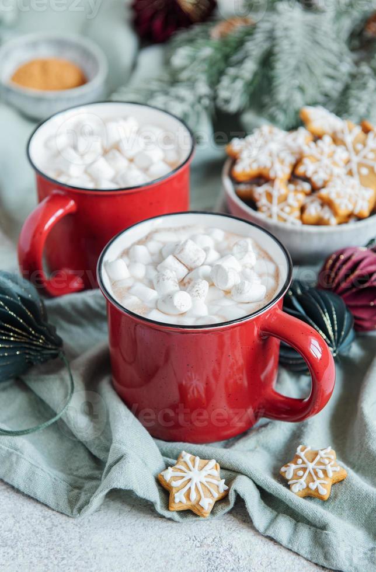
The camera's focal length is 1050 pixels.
The estimated distance from the dark green christmas ornament near (319, 320) to the white marshmallow near (248, 292) is 69 millimeters.
The object referred to as the white mug rim near (197, 326) is roughly 88 millimeters long.
The Euclidean distance from the red enamel mug near (211, 354) to the white mug rim near (197, 326) measures 22 millimeters.
The depth at the white marshmallow near (248, 292) is 480 millimeters.
